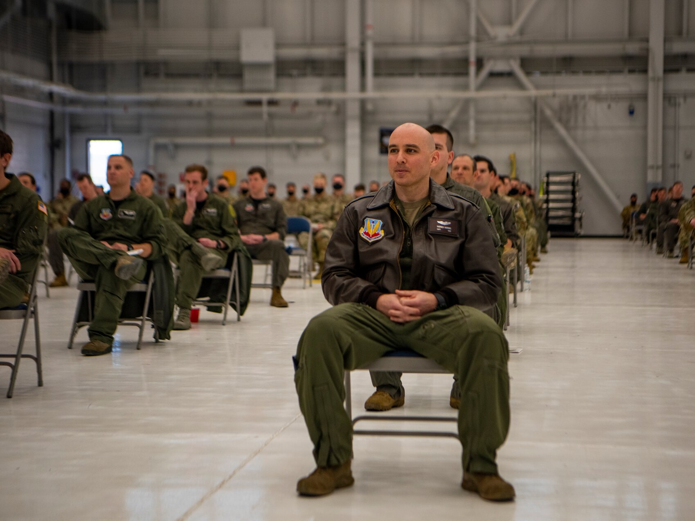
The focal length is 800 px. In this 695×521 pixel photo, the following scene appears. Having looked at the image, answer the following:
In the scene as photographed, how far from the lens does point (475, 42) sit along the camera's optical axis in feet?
70.7

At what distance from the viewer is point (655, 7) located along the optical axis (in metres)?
21.2

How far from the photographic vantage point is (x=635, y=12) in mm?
21880

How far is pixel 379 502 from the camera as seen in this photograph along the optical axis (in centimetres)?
264

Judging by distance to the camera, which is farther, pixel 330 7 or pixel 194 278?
pixel 330 7

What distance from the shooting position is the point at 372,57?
22051mm

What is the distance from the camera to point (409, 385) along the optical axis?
4.63 m

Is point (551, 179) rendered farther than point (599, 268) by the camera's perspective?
Yes

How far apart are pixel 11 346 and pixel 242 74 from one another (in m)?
17.5

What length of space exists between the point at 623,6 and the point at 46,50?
15609 mm

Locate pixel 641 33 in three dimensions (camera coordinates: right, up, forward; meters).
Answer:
(8.12, 6.27, 21.89)

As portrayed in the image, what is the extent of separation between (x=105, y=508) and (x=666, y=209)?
51.6ft

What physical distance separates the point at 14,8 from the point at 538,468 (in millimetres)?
18791

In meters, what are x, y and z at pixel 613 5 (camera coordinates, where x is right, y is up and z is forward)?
(7.37, 7.08, 21.97)

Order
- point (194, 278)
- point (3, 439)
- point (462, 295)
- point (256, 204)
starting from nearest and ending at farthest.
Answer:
point (462, 295), point (3, 439), point (194, 278), point (256, 204)

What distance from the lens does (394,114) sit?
2246cm

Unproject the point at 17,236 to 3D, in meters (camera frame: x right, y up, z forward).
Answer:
(-1.82, 0.13, 4.47)

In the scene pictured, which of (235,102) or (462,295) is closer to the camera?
(462,295)

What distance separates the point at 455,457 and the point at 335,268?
90 cm

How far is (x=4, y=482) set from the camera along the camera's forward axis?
2.87 metres

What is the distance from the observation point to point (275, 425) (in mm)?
3673

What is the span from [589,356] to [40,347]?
11.6ft

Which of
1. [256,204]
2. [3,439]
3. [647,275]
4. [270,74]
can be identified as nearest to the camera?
[3,439]
